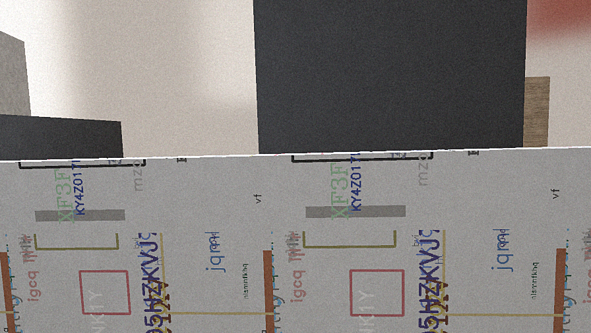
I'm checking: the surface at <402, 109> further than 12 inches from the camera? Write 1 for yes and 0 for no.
1
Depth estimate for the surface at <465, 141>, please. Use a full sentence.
The surface at <465, 141> lies at roughly 22.9 inches from the camera.
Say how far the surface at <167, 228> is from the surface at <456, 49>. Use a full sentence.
The 3D distance between the surface at <167, 228> and the surface at <456, 49> comes to 20.8 inches.
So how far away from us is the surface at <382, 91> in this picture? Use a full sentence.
The camera sees the surface at <382, 91> at a depth of 23.2 inches.
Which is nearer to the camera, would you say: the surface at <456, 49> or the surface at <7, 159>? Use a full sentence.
Of the two, the surface at <456, 49> and the surface at <7, 159>, the one nearest the camera is the surface at <456, 49>.
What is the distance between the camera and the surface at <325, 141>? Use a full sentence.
In camera coordinates, the surface at <325, 141> has a depth of 23.8 inches.
